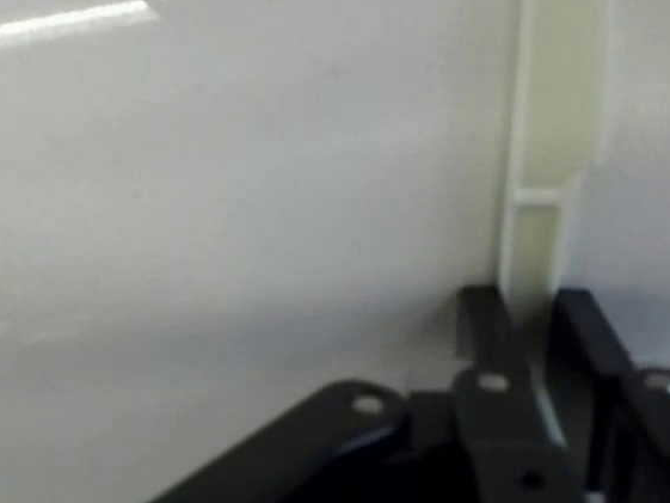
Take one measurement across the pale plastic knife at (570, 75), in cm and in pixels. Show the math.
Actual span ≈ 1.7 cm
Edges: (514, 71), (606, 79)
Apparent span = sqrt((606 - 514)^2 + (79 - 71)^2) = 92 px
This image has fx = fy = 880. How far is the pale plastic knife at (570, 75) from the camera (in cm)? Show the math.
Depth = focal length * actual span / apparent span = 880 * 1.7 / 92 = 16.3 cm
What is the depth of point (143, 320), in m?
0.175
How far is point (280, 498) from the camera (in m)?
0.101
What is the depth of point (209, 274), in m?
0.171
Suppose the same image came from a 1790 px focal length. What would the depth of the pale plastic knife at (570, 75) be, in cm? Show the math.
Depth = focal length * actual span / apparent span = 1790 * 1.7 / 92 = 33.1 cm
